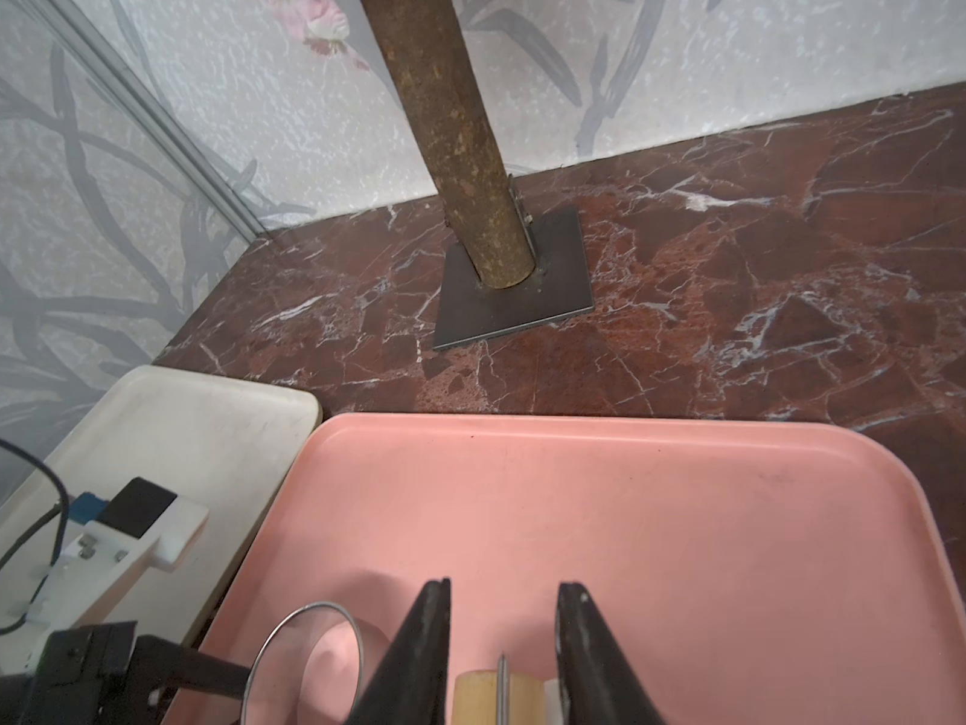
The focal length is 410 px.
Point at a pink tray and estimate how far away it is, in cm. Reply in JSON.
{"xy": [750, 542], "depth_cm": 19.9}
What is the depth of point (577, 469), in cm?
25.0
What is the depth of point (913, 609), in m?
0.166
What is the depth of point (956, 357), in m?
0.216
